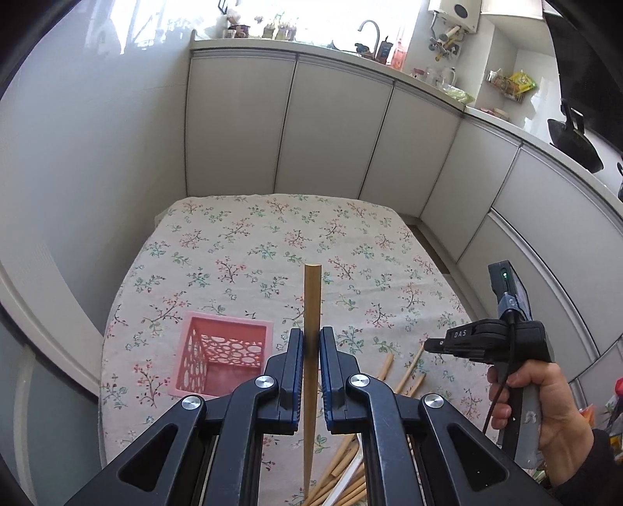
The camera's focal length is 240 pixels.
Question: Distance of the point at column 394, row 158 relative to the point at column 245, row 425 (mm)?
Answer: I'd say 1147mm.

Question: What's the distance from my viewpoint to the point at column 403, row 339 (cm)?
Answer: Roughly 34.2cm from the viewpoint.

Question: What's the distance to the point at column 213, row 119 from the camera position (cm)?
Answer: It's 73.1cm away.

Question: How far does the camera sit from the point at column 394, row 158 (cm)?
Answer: That's 96.8cm.

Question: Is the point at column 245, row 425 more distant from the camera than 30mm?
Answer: yes

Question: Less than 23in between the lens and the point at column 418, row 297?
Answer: yes

